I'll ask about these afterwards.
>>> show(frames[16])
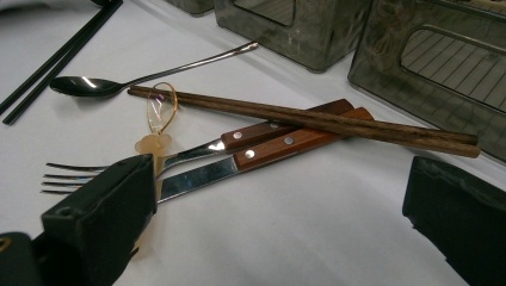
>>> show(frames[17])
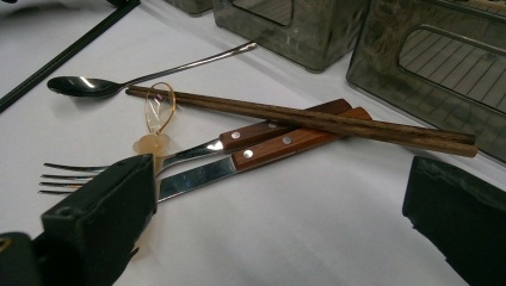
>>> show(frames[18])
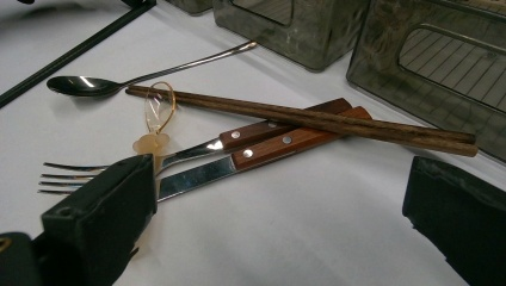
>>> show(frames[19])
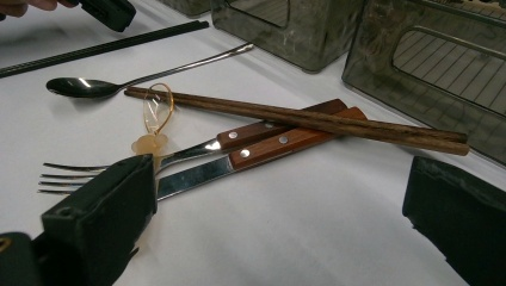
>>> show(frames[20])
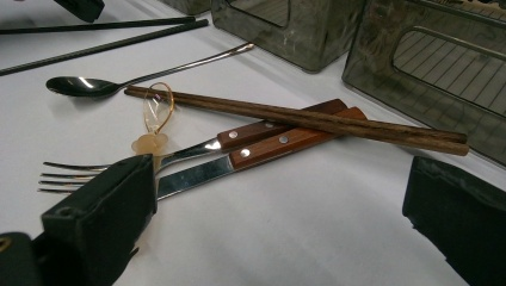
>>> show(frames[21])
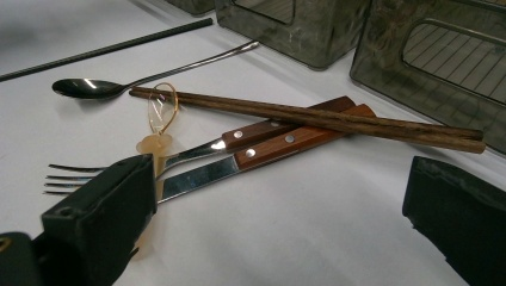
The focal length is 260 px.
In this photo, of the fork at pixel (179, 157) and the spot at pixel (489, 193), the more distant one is the fork at pixel (179, 157).
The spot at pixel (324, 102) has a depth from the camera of 18.7 cm.
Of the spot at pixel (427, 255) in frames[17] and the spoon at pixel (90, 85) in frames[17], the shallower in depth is the spot at pixel (427, 255) in frames[17].
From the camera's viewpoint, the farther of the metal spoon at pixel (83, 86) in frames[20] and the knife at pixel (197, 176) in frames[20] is the metal spoon.
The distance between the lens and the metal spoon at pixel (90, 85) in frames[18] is 21.3 cm.
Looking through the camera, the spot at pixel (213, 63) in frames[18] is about 24.5 cm away.
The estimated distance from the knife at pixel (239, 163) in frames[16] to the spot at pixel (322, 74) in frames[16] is 12.2 cm.
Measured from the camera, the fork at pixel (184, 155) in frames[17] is 17.3 cm away.
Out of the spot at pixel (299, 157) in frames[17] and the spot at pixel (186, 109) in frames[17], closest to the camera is the spot at pixel (299, 157) in frames[17].
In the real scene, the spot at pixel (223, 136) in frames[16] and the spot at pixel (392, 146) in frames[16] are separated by 11.3 cm, point to point.
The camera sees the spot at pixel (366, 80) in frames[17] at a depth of 20.0 cm.
